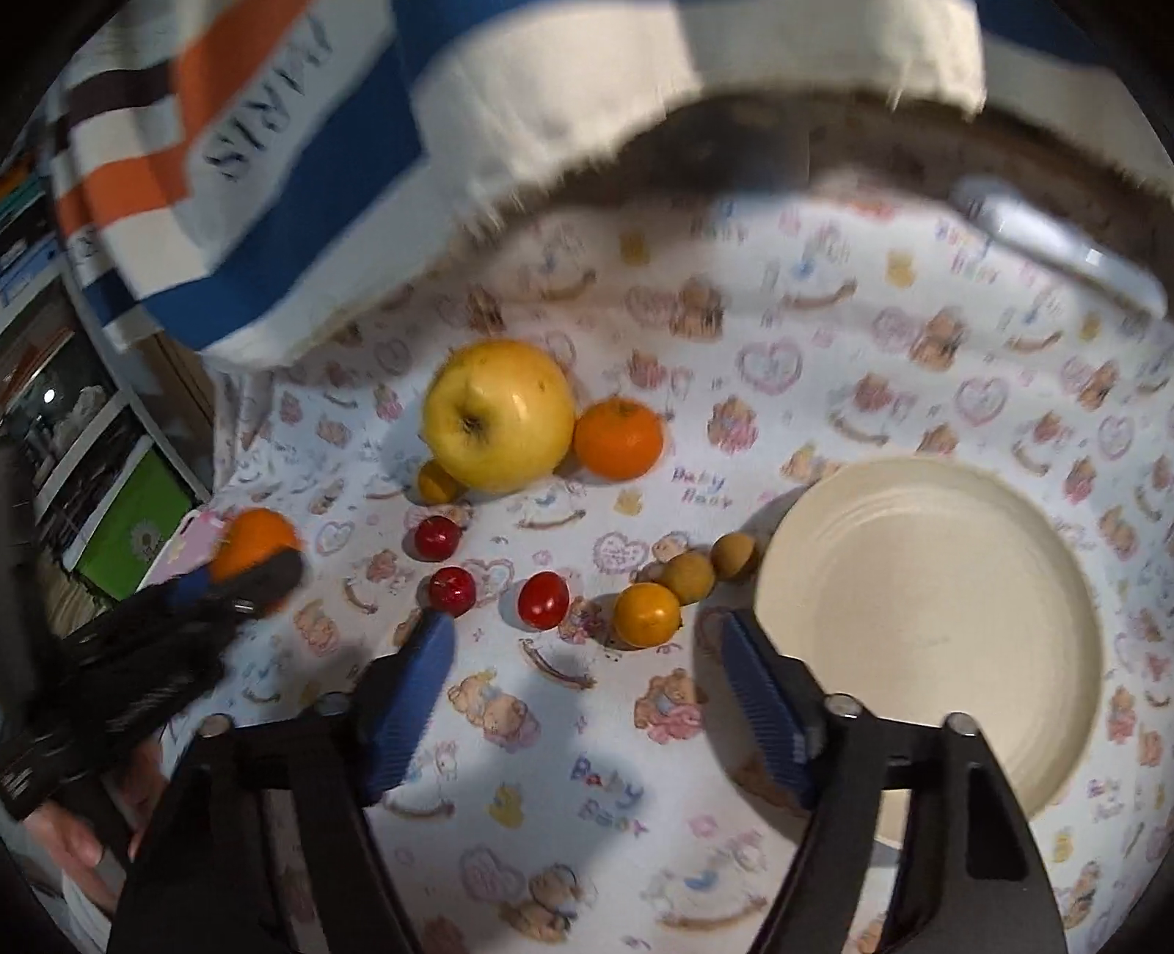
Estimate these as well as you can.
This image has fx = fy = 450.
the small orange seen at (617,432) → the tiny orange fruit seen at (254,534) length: 18.6 cm.
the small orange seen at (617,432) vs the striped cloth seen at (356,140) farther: The small orange.
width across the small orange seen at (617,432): 4.9 cm.
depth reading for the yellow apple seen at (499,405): 21.6 cm.
